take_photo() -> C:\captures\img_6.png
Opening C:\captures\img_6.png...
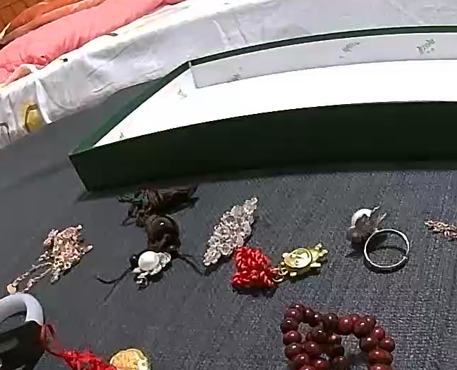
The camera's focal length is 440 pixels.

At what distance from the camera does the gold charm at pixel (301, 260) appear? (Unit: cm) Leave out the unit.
17.3
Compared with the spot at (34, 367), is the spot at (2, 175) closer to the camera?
no
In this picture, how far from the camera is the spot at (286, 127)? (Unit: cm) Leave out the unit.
24.1
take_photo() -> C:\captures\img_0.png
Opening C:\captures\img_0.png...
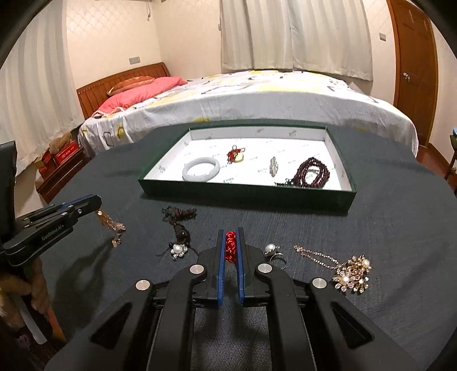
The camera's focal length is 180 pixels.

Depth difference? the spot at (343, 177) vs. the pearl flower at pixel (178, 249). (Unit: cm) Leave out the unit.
3.2
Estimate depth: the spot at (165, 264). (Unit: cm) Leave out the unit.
18.2
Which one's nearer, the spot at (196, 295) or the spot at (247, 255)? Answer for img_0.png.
spot at (196, 295)
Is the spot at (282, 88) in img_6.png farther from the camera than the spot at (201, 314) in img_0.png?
yes
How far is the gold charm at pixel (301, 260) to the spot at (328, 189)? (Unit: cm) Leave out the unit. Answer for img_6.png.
6.1
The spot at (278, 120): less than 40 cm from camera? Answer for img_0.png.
no
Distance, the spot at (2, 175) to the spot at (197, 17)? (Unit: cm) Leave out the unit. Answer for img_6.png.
40.5
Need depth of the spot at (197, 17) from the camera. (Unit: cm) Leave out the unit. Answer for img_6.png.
72.2
